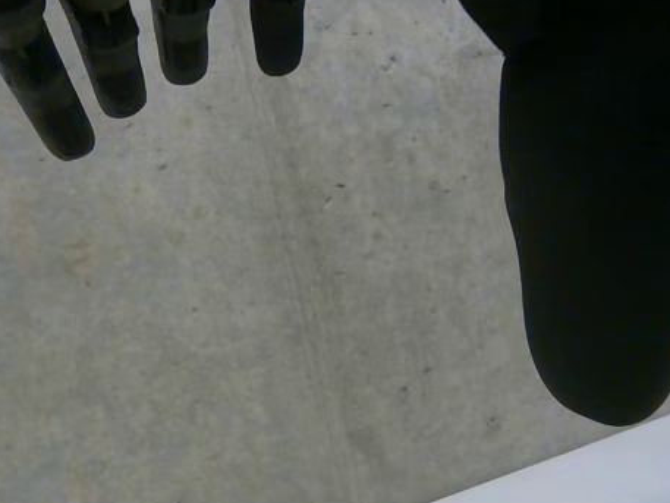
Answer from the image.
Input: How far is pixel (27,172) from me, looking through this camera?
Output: 62.5 centimeters
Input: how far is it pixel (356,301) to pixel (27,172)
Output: 41.2 centimeters
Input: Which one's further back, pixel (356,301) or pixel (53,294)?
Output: Pixel (356,301)
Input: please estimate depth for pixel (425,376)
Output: 74.9 centimeters
